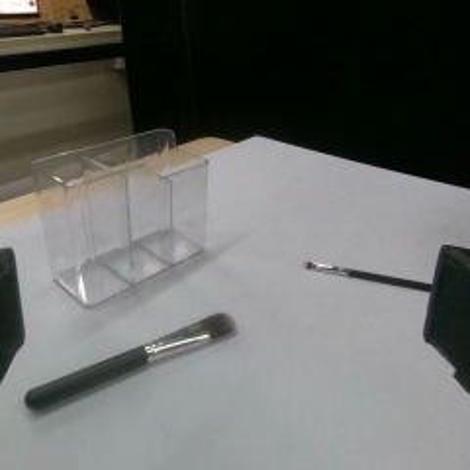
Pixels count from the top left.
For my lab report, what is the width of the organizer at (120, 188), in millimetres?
around 131 mm
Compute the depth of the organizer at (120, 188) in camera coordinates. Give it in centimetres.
around 28.9 cm
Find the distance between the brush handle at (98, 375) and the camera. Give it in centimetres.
around 25.0 cm
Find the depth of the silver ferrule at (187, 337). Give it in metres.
around 0.281 m
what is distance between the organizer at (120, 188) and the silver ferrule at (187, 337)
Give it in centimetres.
around 11.0 cm
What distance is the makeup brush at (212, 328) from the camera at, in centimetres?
around 28.9 cm
